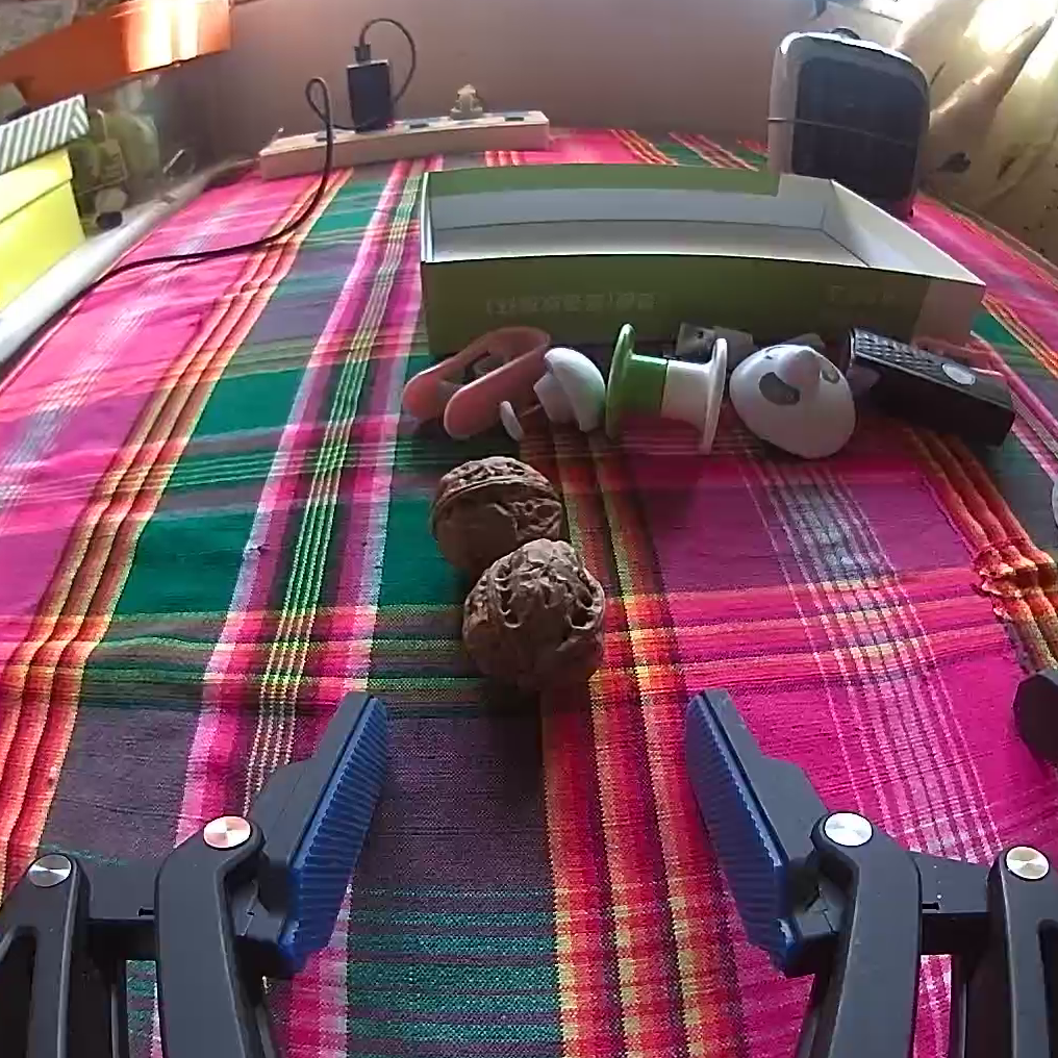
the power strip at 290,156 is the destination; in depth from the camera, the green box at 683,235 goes farther
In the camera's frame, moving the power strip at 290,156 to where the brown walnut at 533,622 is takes 21.2 cm right, 34.7 cm down and 33.8 cm back.
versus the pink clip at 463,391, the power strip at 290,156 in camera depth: farther
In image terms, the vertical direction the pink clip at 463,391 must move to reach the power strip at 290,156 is up.
